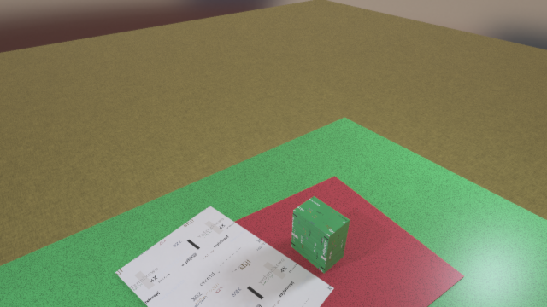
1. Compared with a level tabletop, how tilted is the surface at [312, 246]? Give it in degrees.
90
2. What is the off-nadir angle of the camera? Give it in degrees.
55
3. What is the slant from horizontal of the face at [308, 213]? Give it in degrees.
1
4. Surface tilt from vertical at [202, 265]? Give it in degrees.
90
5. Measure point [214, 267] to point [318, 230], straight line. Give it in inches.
8
